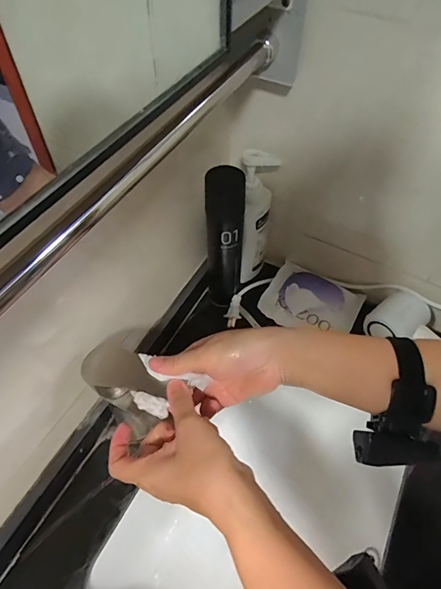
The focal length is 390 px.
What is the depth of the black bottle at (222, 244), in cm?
56.1
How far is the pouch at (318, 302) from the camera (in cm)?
61.6
